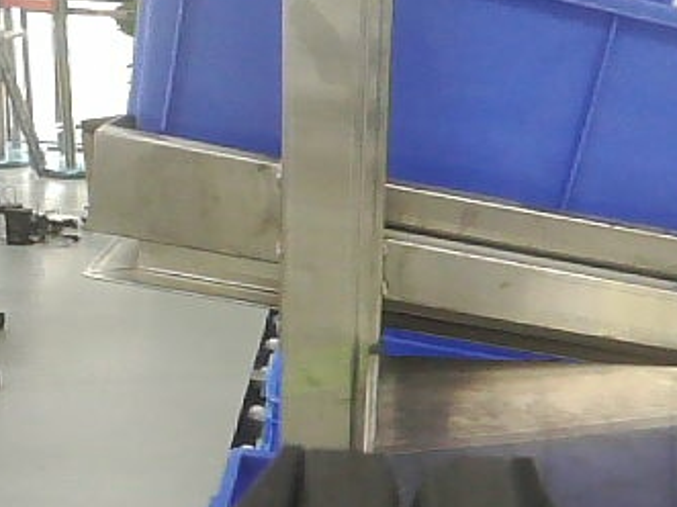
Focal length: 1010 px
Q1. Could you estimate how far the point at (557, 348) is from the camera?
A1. The range from the camera to the point at (557, 348) is 65.3 cm.

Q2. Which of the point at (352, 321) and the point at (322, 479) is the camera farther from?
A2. Out of the point at (352, 321) and the point at (322, 479), the one further from the camera is the point at (352, 321).

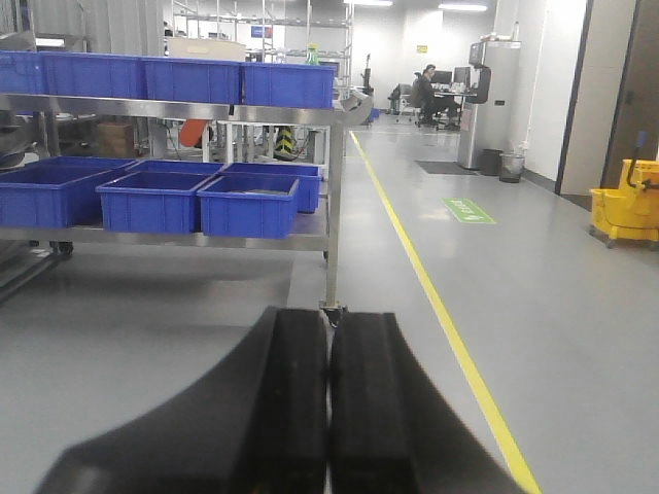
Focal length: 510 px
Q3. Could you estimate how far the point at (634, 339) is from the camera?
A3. The range from the camera to the point at (634, 339) is 212.3 cm.

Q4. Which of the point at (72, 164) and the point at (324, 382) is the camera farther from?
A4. Out of the point at (72, 164) and the point at (324, 382), the one further from the camera is the point at (72, 164).

